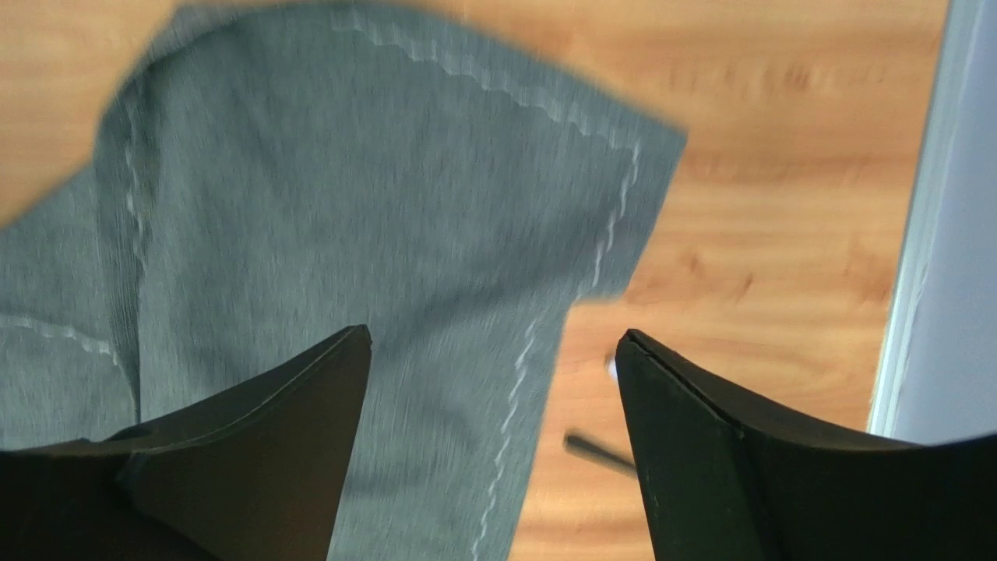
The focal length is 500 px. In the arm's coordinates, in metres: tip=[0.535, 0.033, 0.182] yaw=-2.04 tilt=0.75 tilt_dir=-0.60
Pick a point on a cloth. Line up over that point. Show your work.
Cloth: pixel (358, 170)
Going straight down, the gripper lands at: (463, 272)
Gap right in the image: about -0.058 m
Gap up in the image: about 0.061 m
Image right, in the arm's axes = (cos(yaw), sin(yaw)) = (cos(-2.04), sin(-2.04)) = (-0.452, -0.892)
Image up, in the arm's axes = (-sin(yaw), cos(yaw)) = (0.892, -0.452)
Move = gap right * image right + gap up * image up = -0.058 * (-0.452, -0.892) + 0.061 * (0.892, -0.452) = (0.081, 0.024) m
New position = tip + move = (0.535, 0.033) + (0.081, 0.024) = (0.616, 0.057) m
Length of the move = sqrt(0.081^2 + 0.024^2) = 0.084 m
Lined up already (within 0.02 m)? 0.084 >= 0.02, so no
